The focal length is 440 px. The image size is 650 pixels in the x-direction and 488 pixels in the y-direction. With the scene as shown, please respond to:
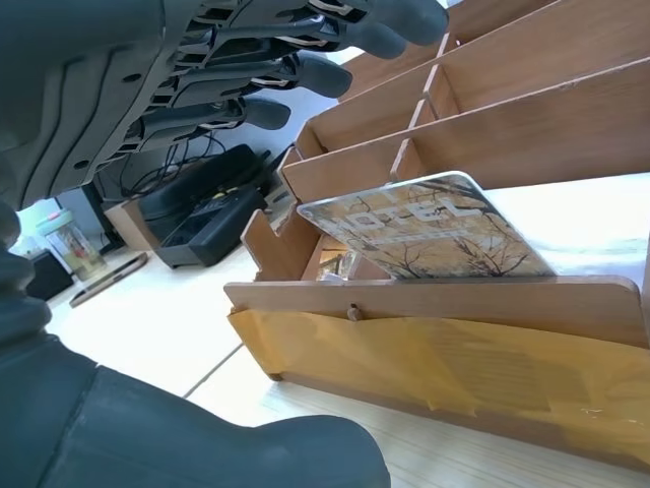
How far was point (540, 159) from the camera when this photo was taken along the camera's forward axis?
0.554ft

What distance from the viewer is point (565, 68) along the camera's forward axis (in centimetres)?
18.7

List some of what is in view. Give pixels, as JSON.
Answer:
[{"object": "box", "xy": [474, 356]}, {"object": "hotel room key card", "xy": [424, 229]}]

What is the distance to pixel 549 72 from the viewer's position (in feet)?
0.630

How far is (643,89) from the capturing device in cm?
13.6

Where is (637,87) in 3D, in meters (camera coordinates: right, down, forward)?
(0.101, -0.050, 0.137)

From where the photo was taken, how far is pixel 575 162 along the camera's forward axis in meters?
0.161

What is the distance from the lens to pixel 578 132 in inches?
6.10

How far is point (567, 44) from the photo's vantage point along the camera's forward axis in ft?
0.597

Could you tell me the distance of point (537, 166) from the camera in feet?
0.561
